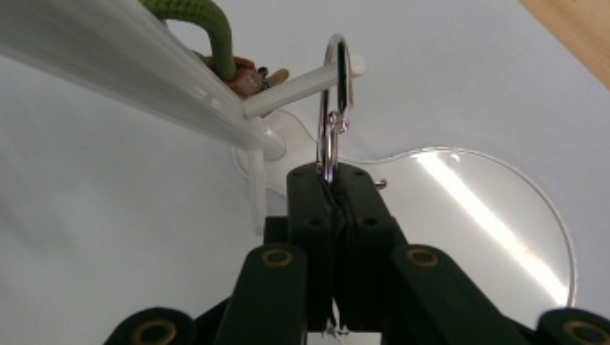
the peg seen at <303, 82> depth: 11.3 centimeters
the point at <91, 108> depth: 29.9 centimeters
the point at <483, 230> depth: 26.8 centimeters
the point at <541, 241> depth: 26.4 centimeters
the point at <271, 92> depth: 13.8 centimeters
